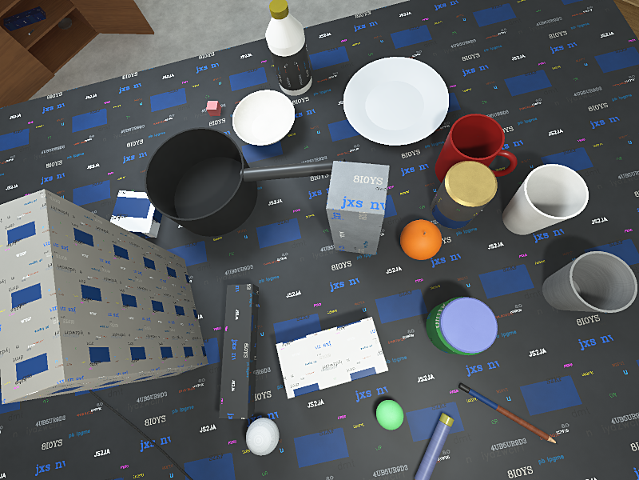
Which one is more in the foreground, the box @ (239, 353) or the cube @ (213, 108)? box
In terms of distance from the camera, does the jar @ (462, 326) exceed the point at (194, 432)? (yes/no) No.
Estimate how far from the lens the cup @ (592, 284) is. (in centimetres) 53.4
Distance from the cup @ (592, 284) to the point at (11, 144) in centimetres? 112.8
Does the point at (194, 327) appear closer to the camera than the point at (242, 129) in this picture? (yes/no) Yes.
